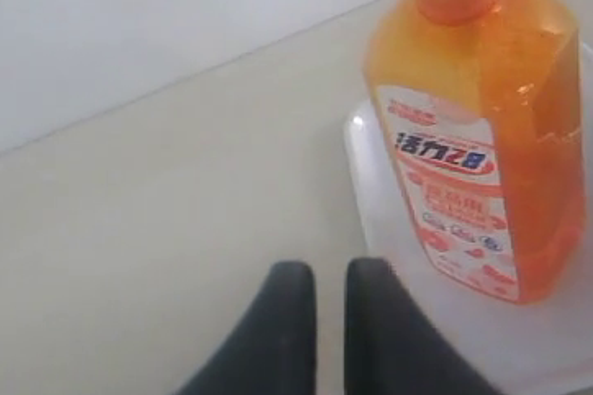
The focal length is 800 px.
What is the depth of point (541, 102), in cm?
36.3
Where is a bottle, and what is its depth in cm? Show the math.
Pixel: (470, 64)
Endpoints: (374, 105), (577, 39)
Span in the image = √((577 - 374)² + (105 - 39)²) = 213 px
Actual span ≈ 9.8 cm
Distance from the camera = focal length · actual span / span in the image = 800 · 9.8 / 213 = 36.8 cm
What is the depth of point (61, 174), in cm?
67.2
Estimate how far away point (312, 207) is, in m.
0.584
